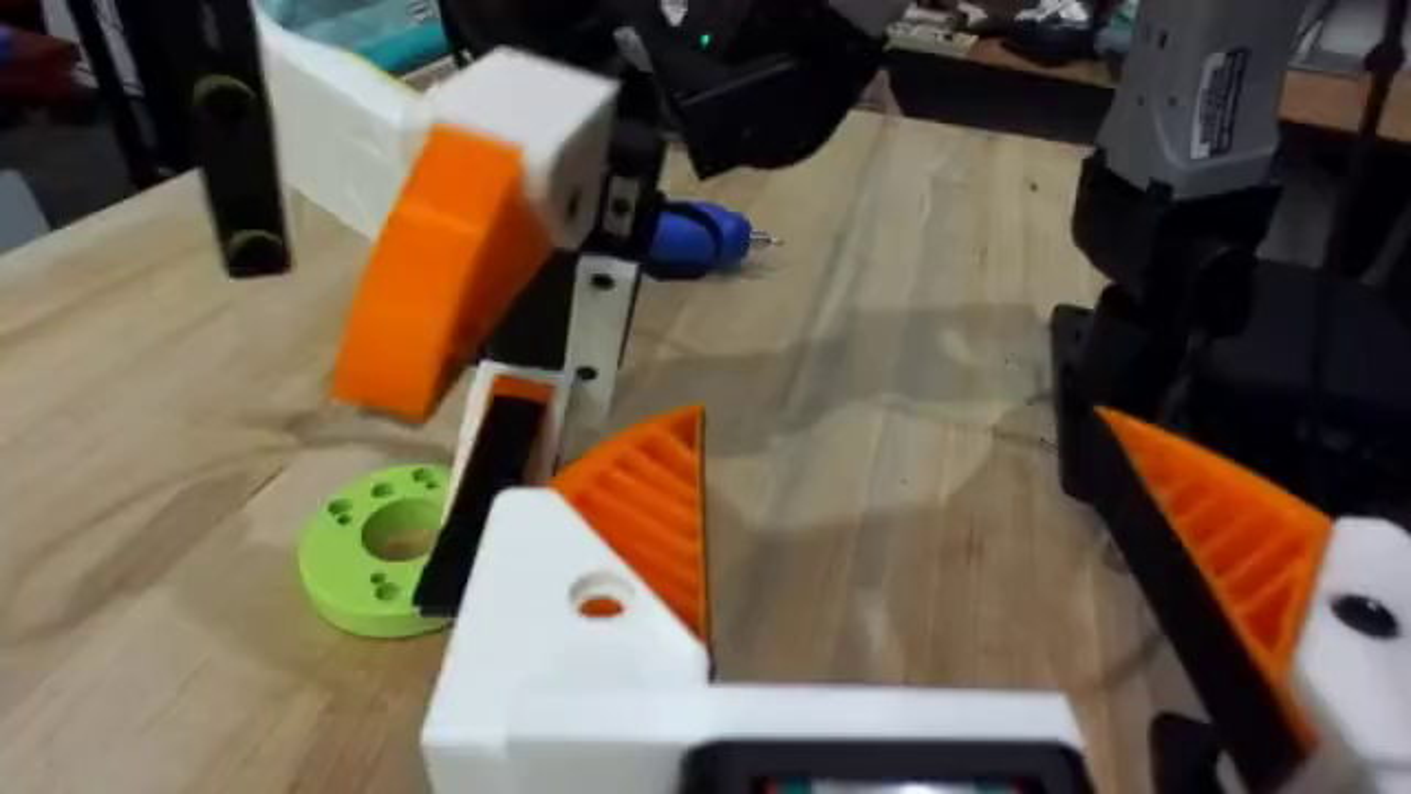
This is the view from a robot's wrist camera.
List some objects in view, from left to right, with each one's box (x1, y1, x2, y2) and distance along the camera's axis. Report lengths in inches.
lime green plastic ring: [298, 465, 450, 637], 13.3 in
blue screwdriver: [646, 201, 783, 280], 22.3 in

